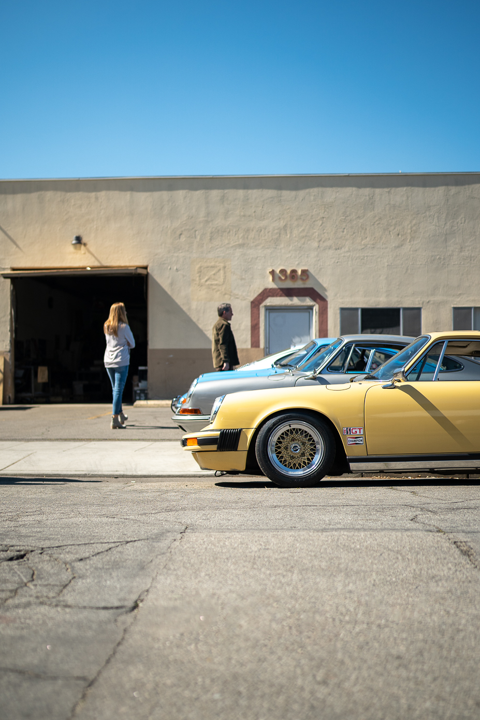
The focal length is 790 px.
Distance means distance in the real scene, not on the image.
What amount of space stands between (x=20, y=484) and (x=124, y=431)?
485 cm

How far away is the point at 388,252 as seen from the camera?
66.2 feet

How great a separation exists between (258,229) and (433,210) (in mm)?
4443

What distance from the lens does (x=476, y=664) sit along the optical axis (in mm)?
2844

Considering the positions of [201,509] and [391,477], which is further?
[391,477]

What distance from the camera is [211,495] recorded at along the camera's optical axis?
671cm

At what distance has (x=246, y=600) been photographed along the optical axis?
3585 mm

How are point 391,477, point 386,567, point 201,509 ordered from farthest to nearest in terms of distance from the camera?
point 391,477
point 201,509
point 386,567

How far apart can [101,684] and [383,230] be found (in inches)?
729

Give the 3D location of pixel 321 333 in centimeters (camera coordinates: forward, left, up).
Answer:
(2013, -206, 67)

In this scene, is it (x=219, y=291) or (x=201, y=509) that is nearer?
(x=201, y=509)

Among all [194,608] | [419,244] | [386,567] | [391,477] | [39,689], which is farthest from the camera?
[419,244]

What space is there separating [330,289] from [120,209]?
5723mm

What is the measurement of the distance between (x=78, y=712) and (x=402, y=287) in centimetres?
1852

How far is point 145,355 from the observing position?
30.6 metres

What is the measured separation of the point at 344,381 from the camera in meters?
7.42

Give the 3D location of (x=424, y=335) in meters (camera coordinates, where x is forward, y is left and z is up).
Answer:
(7.56, -1.76, 0.23)

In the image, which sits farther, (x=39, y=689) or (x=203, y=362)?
(x=203, y=362)

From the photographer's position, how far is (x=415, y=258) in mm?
20155

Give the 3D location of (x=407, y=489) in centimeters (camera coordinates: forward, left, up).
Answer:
(692, -147, -113)

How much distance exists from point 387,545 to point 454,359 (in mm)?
3275

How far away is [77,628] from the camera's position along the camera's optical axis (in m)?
3.24

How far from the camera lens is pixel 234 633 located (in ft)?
10.4
